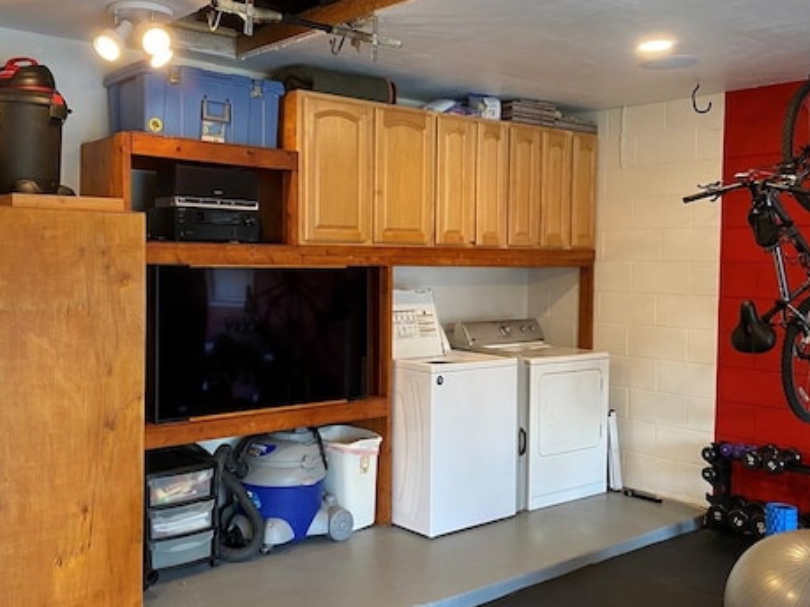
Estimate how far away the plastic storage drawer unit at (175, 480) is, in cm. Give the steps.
Endpoints: (145, 475), (215, 475)
Physical span: about 32.1 cm
Span in pixels = 215 - 145 = 70 px
Focal length: about 850 px
Distance = focal length * physical span / span in pixels = 850 * 32.1 / 70 = 389.8 cm
